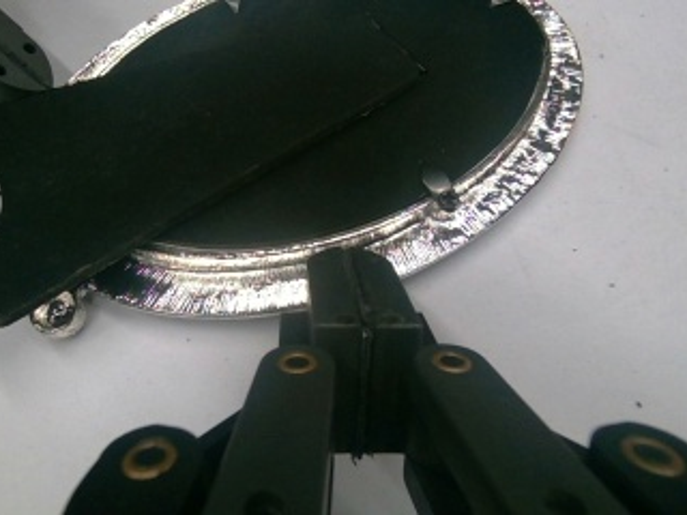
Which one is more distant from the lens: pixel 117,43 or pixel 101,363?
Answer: Pixel 117,43
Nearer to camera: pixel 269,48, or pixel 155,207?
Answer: Pixel 155,207
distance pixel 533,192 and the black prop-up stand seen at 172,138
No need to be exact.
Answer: 10 centimetres
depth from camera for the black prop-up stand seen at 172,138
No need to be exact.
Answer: 11 centimetres
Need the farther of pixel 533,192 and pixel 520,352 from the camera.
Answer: Pixel 533,192
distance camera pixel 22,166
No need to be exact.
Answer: 11 centimetres
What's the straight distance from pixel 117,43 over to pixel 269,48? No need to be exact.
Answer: 5 centimetres
